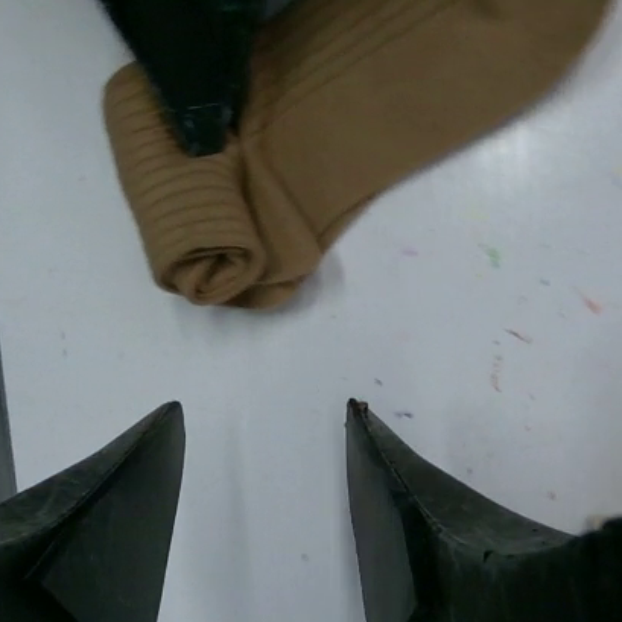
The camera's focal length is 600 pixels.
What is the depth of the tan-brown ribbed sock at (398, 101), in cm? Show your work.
Actual span ≈ 17.2 cm
Edges: (134, 213), (602, 15)
Span in pixels = √((602 − 134)² + (213 − 15)²) = 508 px
Depth = focal length × actual span / span in pixels = 600 × 17.2 / 508 = 20.3 cm
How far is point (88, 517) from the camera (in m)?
0.082
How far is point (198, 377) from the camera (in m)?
0.253
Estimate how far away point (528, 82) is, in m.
0.205
